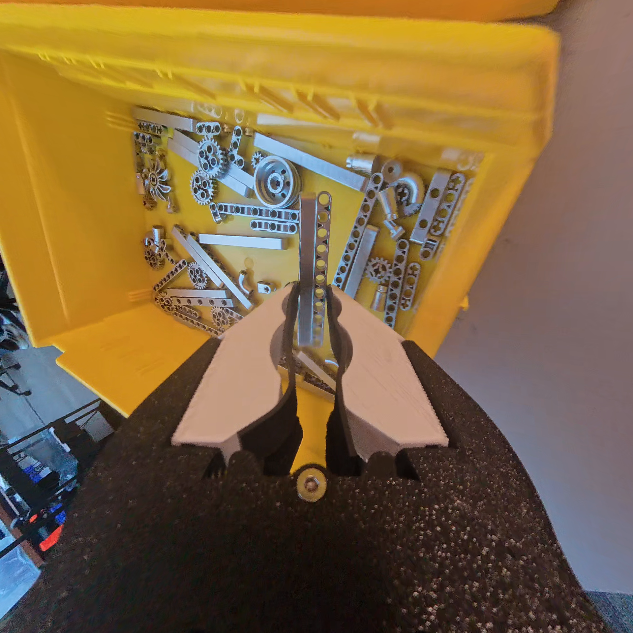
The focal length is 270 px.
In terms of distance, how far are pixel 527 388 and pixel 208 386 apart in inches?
7.19

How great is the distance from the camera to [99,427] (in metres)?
2.164

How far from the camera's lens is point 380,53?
2.48 inches

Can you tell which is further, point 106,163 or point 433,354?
point 106,163

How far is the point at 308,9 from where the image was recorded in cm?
11.3

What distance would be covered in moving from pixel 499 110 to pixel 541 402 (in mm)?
164

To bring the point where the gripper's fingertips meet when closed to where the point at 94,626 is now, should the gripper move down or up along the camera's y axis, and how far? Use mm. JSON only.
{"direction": "down", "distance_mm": 57}

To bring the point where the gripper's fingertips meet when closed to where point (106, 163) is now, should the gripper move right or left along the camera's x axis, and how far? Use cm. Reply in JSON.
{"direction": "left", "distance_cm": 17.1}

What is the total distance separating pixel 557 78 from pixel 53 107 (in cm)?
29.4

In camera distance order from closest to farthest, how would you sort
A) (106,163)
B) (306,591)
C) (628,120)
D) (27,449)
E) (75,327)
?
(306,591) → (628,120) → (106,163) → (75,327) → (27,449)

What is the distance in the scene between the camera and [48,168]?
18.9 cm

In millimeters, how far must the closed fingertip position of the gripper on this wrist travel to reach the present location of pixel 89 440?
2376

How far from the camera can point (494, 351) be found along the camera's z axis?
0.163 metres

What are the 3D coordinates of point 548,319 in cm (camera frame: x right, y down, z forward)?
(12.8, 0.2, 14.6)

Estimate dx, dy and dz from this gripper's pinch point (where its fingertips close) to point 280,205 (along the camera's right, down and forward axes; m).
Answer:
(-0.023, -0.058, 0.020)

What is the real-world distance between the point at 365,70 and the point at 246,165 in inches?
5.44

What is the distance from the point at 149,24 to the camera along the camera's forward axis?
8.4cm

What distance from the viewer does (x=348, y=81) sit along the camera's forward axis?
7.9 cm

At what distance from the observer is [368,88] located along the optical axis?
0.261 ft

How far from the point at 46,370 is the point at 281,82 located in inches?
142.68

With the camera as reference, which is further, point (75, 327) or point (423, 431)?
point (75, 327)

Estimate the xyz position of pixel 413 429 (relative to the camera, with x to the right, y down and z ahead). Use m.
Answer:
(0.024, 0.028, 0.067)

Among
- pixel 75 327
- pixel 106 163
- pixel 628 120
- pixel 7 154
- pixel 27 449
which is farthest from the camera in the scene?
pixel 27 449

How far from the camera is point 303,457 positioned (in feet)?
0.601

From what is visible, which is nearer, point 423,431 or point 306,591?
point 306,591

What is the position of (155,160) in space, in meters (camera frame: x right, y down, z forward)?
(-0.136, -0.132, 0.225)

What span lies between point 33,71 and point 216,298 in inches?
7.03
